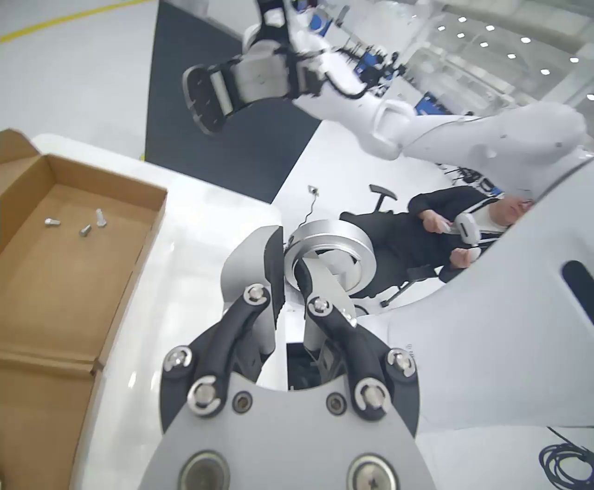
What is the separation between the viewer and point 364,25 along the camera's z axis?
5.028 meters

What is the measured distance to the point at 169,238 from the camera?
1.488 ft

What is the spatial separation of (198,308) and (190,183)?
0.329 m

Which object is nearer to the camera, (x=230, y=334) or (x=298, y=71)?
(x=230, y=334)

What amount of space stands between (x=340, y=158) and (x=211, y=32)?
7.846 feet

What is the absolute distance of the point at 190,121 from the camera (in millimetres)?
1020

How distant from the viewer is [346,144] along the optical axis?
3.282 m

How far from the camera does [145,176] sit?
1.674ft

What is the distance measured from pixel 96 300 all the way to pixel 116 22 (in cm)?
395.4

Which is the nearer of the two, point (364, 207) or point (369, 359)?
point (369, 359)

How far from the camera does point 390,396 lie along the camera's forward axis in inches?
2.60

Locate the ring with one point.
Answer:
(334, 241)

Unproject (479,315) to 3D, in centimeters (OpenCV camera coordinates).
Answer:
(24.7, 8.8, 27.6)

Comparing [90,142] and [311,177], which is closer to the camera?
[90,142]

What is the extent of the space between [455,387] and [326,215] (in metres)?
1.835

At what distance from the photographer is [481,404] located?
26.3 cm

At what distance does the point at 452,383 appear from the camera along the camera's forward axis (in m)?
0.296

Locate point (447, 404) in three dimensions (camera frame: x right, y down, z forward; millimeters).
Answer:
(228, 226, 301)
